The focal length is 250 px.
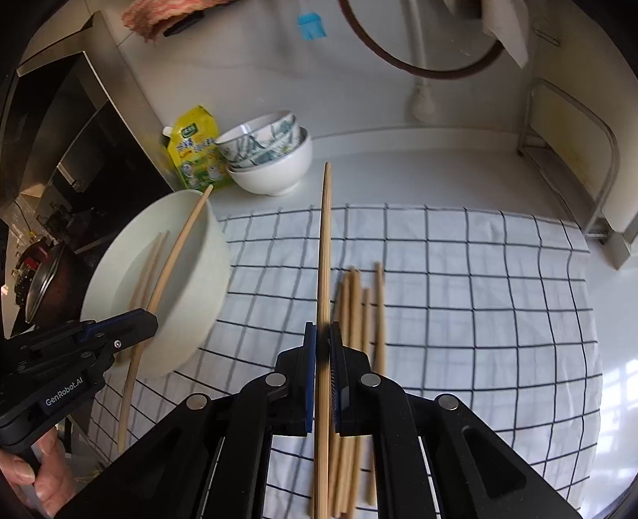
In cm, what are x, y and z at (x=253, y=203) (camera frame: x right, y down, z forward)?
(-11.0, -9.4, 40.1)

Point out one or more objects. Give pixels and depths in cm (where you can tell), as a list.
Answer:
- cloth (481,281): 21.9 cm
- basin (214,257): 25.5 cm
- chopstick (177,249)

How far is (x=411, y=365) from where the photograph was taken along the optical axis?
0.194m

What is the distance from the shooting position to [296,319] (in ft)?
0.821

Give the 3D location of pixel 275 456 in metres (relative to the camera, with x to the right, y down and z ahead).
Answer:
(-0.040, 0.176, 0.170)

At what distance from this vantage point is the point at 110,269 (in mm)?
330

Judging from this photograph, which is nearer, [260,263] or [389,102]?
[260,263]

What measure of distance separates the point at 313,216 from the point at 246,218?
10.7cm

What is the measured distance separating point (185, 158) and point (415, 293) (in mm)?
468

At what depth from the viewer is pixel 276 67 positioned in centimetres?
30.3

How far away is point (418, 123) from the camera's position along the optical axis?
35.2 centimetres

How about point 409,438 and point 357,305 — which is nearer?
point 409,438

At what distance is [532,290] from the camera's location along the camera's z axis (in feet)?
0.632

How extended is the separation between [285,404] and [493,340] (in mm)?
208

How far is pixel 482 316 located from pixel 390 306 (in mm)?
95

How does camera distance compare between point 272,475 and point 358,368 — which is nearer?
point 358,368

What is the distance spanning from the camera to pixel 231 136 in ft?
1.117

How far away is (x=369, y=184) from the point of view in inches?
13.86
